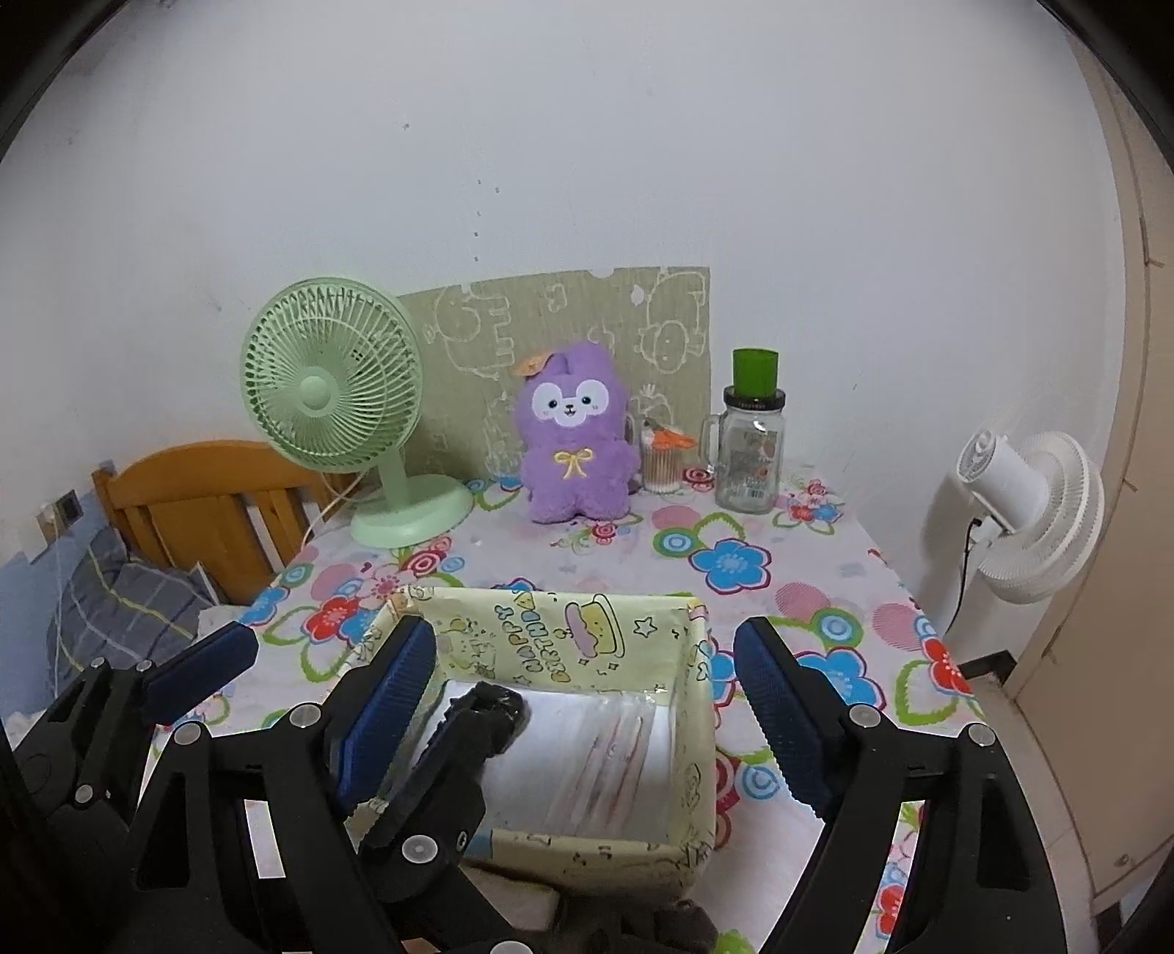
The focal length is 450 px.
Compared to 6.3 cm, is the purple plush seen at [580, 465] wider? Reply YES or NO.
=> YES
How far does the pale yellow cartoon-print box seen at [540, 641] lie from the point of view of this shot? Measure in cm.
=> around 27.4 cm
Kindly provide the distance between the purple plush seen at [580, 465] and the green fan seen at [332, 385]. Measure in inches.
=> around 11.0 in
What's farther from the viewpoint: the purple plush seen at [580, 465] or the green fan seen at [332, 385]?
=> the purple plush
